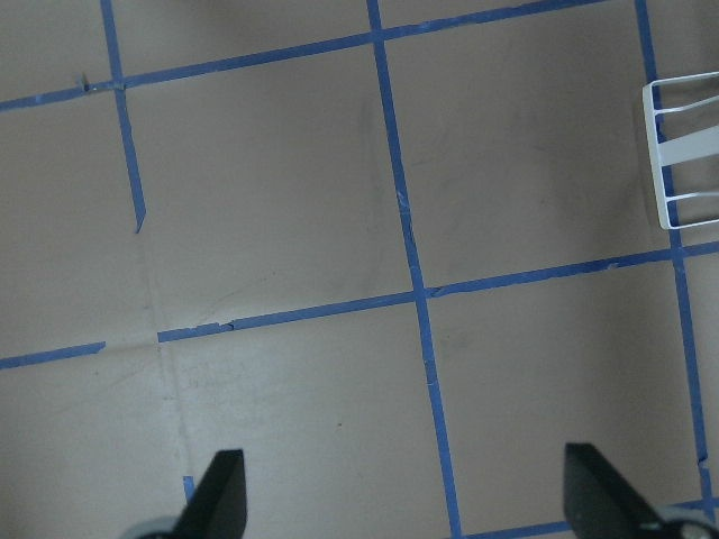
1. is the surface at (580, 515) more distant from the lens than the surface at (531, 49)
Reply YES or NO.
NO
2. How far is it from the surface at (210, 120) over to the surface at (58, 71)?
15.1 cm
3. how far the surface at (217, 155) from the surface at (580, 515)
43.4 cm
